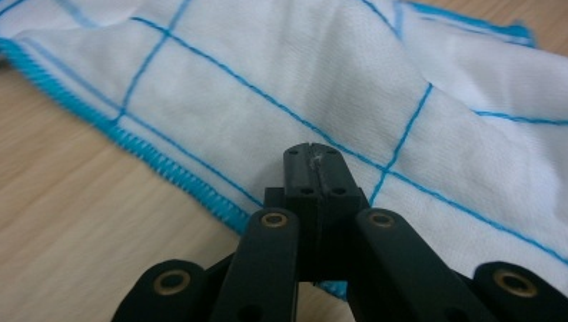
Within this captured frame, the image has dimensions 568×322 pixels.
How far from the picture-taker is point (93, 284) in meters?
0.096

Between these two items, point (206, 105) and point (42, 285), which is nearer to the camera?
point (42, 285)

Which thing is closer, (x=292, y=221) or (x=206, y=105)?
(x=292, y=221)

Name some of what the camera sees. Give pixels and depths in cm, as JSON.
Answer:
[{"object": "cloth", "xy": [278, 75], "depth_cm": 13.6}]

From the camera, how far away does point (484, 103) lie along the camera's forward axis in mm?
137

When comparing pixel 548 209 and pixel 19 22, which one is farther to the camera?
pixel 19 22

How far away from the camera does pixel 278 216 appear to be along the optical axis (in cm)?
7.4

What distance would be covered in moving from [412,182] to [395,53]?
6.5 centimetres

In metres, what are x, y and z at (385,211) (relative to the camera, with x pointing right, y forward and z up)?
(0.025, 0.075, -0.012)

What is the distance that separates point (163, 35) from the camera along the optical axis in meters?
0.140

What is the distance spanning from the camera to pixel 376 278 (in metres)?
0.062

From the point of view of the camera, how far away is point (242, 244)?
0.210 ft

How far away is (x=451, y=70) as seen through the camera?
0.143 m

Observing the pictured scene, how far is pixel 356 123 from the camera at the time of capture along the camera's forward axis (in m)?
0.111

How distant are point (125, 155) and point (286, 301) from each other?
9.3 centimetres

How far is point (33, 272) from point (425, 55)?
17.6 centimetres

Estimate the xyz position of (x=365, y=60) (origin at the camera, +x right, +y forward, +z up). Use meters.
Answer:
(0.034, 0.132, 0.042)
